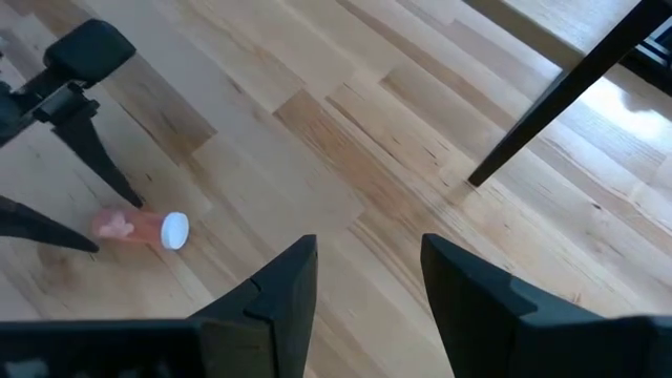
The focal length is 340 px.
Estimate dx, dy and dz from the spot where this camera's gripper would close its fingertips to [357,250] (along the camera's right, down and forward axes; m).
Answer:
(0.001, 0.028, 0.153)

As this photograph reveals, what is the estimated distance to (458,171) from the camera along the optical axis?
0.943 ft

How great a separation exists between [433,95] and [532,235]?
0.148 metres

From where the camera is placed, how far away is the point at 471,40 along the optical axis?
0.335m

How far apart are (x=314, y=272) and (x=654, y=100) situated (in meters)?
0.394

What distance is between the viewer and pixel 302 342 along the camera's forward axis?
0.271 ft

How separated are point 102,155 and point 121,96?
4.18 inches

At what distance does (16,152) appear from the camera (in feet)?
0.913

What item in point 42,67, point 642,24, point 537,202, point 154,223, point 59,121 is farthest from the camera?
point 42,67

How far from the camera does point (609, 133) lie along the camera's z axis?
0.306 m

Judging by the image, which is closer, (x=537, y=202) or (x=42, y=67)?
(x=537, y=202)

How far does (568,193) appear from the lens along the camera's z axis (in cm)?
28.5

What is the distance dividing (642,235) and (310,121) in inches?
11.45

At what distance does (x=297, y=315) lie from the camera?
7.5 cm

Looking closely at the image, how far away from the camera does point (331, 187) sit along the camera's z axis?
0.278 m

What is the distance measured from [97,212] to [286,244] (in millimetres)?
151

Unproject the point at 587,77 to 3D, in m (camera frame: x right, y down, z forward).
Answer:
(0.109, -0.050, 0.150)

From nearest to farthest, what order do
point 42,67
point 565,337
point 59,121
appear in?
point 565,337, point 59,121, point 42,67

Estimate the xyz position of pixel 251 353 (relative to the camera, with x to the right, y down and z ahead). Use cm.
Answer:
(-1.3, 2.4, 4.9)

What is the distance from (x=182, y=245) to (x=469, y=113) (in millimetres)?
265

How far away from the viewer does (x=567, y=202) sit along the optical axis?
11.11 inches

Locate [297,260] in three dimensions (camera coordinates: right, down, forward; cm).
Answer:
(-1.1, 1.8, 8.4)

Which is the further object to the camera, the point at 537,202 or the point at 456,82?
the point at 456,82

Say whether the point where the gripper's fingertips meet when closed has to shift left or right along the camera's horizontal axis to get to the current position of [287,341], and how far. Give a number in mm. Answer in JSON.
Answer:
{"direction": "left", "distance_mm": 22}

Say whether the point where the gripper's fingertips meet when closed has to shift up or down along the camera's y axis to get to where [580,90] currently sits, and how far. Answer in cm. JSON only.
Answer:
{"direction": "up", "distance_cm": 6.4}

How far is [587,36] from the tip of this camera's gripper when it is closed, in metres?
0.136

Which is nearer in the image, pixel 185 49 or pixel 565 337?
pixel 565 337
